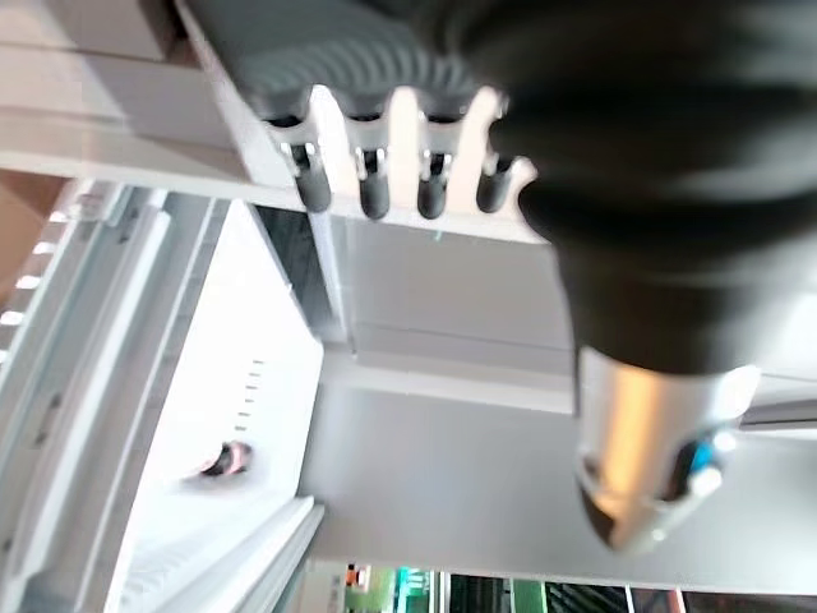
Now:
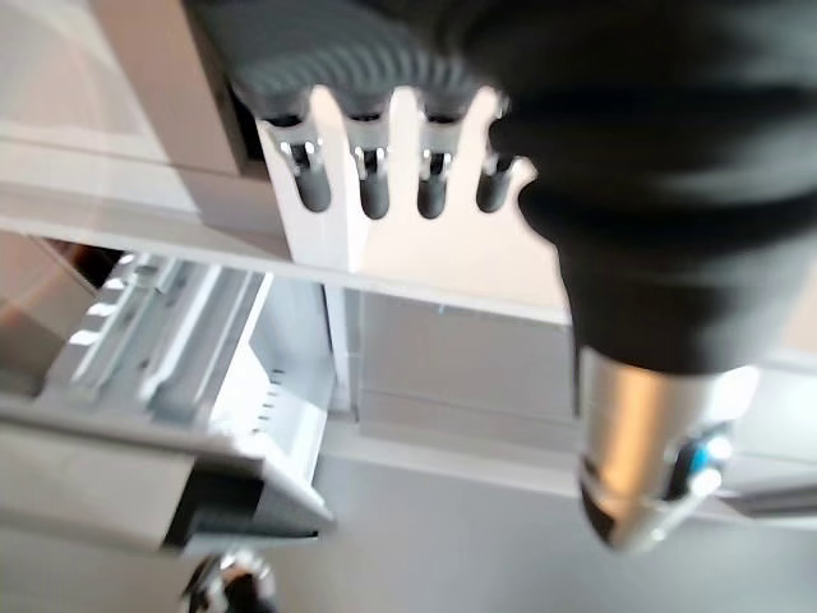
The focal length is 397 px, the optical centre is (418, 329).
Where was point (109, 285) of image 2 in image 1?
[52, 219]
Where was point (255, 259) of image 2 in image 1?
[207, 181]
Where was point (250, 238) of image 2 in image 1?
[197, 151]
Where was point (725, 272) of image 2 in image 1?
on the gripper
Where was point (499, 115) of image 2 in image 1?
on the gripper
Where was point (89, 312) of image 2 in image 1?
[32, 252]
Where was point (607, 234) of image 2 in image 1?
on the gripper
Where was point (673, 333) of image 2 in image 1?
on the gripper
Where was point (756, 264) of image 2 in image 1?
on the gripper
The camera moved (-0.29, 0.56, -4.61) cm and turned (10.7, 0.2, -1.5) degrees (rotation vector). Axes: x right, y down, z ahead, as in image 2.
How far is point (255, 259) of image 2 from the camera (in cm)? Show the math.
Match in image 1: (207, 181)
Lens distortion: small
With the camera's turn undone = (207, 181) rotated by (-10.7, -0.2, 1.5) degrees = (219, 256)
Parallax in x = 219 - 255 = -36 px
Pixels from centre = 219 - 418 = -199 px
Depth = (focal length · move right - pixels from centre · move ahead) / parallax = (397 · (-0.29) - (-199) · (-4.61)) / (-36) = (-115.13 - 917.39) / (-36) = -1032.52 / (-36) = 28.7 cm
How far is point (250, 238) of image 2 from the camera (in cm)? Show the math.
Match in image 1: (197, 151)
Lens distortion: small
With the camera's turn undone = (197, 151) rotated by (-10.7, -0.2, 1.5) degrees = (213, 229)
Parallax in x = 213 - 250 = -37 px
Pixels from centre = 213 - 418 = -205 px
Depth = (focal length · move right - pixels from centre · move ahead) / parallax = (397 · (-0.29) - (-205) · (-4.61)) / (-37) = (-115.13 - 945.05) / (-37) = -1060.18 / (-37) = 28.7 cm
